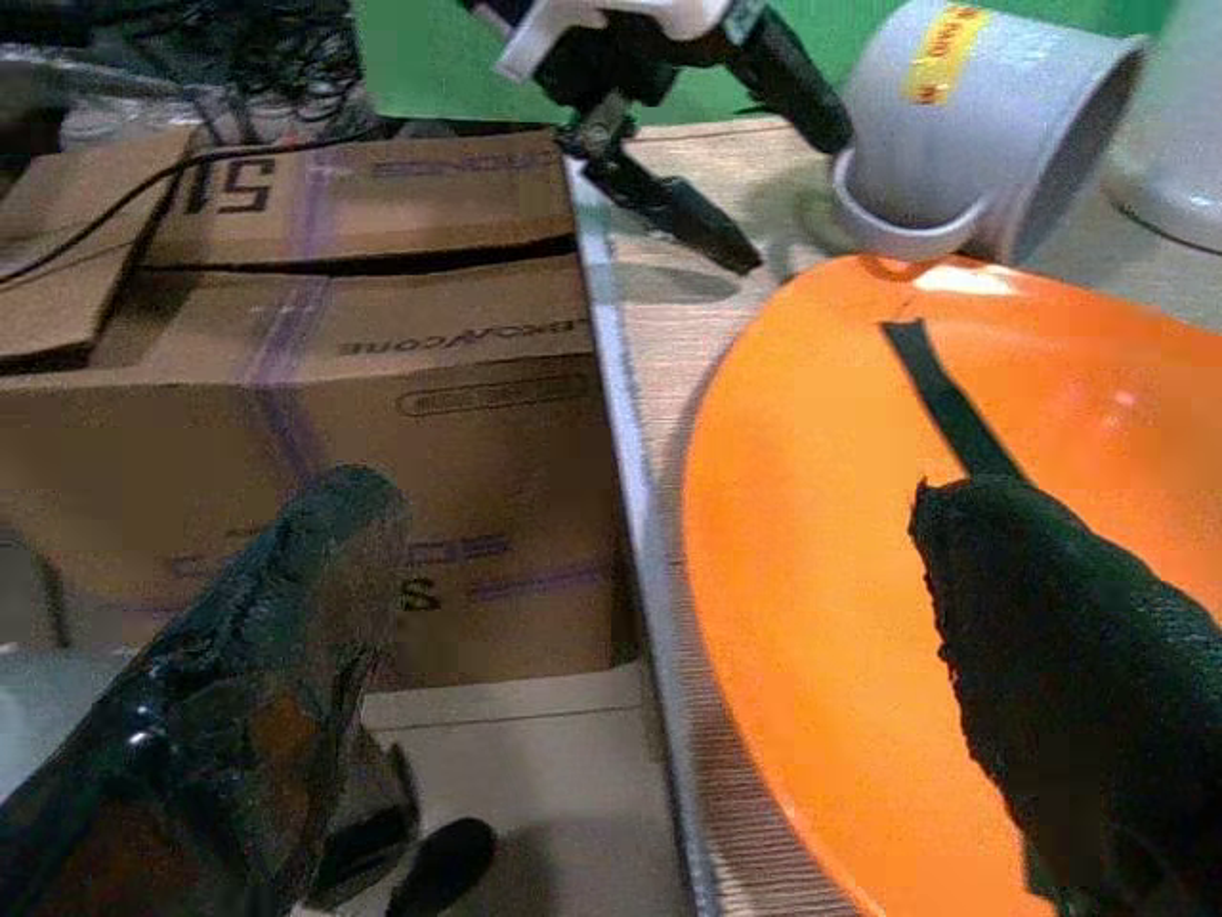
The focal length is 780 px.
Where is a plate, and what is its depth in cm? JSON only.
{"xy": [816, 440], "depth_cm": 23.9}
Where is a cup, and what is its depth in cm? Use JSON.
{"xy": [986, 113], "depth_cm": 25.0}
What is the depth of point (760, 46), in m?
0.239
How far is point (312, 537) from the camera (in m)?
0.077
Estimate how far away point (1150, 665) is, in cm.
6.1
